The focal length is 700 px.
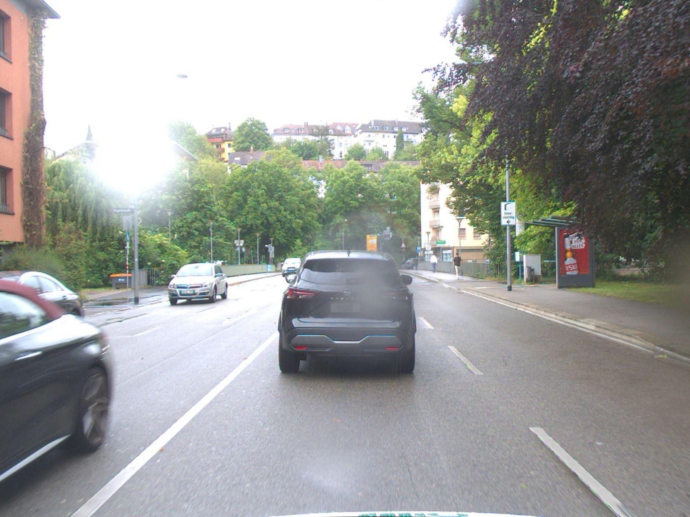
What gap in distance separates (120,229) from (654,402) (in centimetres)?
3743

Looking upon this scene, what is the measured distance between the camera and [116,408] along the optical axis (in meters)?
6.11

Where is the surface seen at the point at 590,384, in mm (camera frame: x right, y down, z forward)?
(3014, 1475, 8441)

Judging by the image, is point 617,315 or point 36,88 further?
point 36,88

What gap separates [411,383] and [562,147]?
34.0ft

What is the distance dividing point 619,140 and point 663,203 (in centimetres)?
902

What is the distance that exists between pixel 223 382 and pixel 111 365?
2905 millimetres

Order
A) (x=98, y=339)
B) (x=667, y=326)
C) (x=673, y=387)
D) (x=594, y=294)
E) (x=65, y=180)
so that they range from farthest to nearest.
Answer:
(x=65, y=180), (x=594, y=294), (x=667, y=326), (x=673, y=387), (x=98, y=339)

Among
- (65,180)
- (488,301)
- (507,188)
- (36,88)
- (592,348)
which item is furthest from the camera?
(65,180)

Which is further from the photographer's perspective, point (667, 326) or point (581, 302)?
point (581, 302)

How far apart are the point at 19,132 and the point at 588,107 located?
2194cm

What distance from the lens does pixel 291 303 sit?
28.2 feet

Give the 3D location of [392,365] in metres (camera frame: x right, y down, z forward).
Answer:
(0.58, 1.24, 8.48)

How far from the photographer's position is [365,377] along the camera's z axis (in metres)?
8.54

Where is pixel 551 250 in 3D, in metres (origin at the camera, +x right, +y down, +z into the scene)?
(10.02, -0.35, 33.43)

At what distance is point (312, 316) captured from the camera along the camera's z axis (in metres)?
8.46

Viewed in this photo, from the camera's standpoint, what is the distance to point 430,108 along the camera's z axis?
4083 cm

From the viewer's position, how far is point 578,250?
90.3 ft

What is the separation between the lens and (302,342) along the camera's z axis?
27.8 feet

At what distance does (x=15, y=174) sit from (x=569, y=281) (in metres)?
21.9

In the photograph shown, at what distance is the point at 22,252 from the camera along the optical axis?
25656mm

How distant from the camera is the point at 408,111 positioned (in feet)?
138

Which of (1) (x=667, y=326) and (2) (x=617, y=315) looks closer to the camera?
(1) (x=667, y=326)
